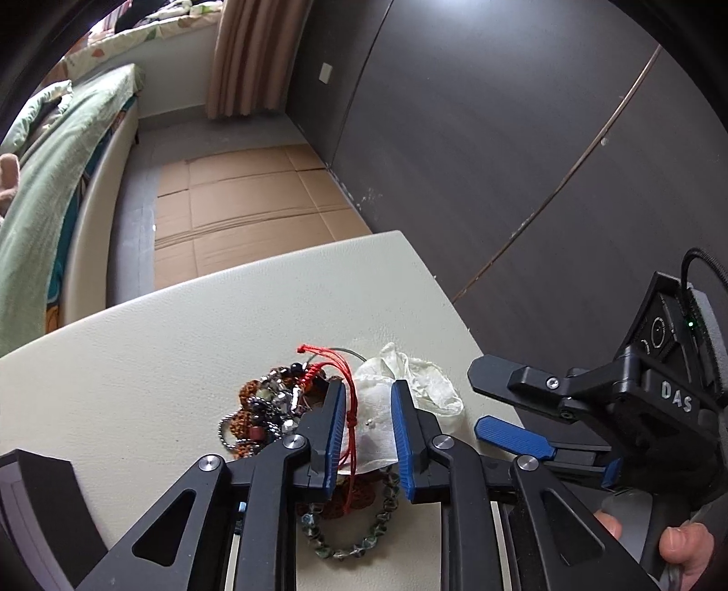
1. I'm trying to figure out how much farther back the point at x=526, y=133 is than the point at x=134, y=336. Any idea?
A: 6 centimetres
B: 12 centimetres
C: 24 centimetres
C
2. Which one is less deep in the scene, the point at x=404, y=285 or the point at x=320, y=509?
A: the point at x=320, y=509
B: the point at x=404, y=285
A
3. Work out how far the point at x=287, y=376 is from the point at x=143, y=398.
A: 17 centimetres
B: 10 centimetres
B
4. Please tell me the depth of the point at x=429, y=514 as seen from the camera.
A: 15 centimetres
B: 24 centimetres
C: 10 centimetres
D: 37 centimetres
A
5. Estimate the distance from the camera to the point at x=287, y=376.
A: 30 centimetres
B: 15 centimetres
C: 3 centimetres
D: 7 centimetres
B
